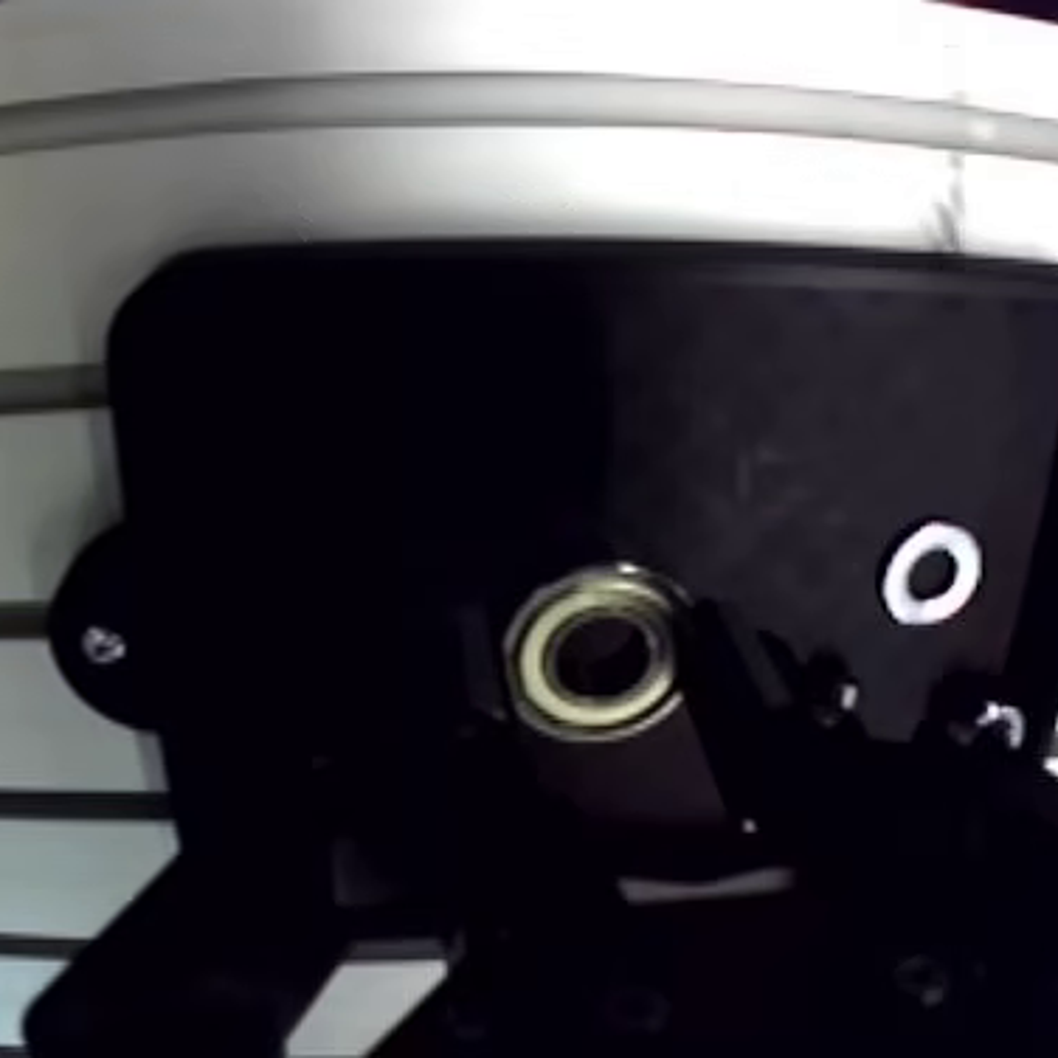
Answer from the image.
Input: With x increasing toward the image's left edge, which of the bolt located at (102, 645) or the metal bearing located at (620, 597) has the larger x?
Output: the bolt
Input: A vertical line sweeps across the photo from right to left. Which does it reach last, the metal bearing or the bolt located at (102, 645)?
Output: the bolt
